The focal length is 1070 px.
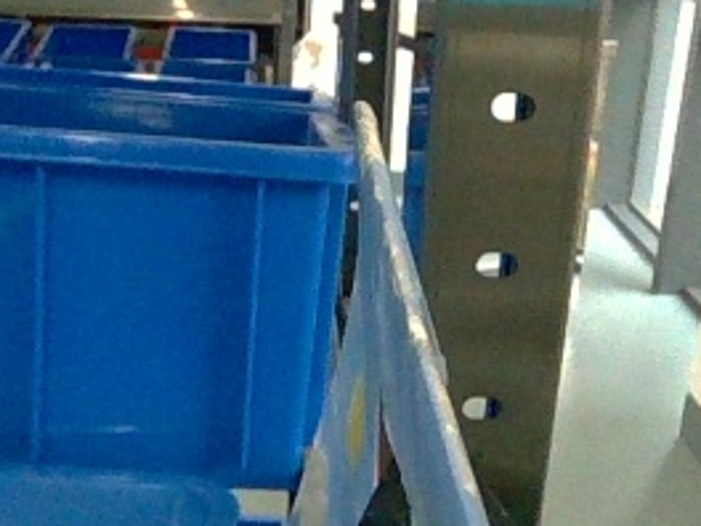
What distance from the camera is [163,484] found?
0.481 m

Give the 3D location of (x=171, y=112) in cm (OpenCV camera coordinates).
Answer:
(-13.5, -11.3, 80.0)

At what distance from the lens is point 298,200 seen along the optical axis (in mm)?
483

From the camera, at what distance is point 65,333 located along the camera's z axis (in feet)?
1.608

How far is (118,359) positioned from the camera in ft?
1.624

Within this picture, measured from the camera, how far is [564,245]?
1.091ft

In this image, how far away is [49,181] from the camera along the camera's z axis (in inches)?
18.62

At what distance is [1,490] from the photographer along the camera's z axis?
479mm

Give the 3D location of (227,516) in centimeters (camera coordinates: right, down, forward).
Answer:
(-5.2, 10.8, 45.3)

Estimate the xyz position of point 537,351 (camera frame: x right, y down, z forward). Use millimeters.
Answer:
(60, 28, 341)

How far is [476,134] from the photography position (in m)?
0.323

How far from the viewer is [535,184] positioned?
1.073ft
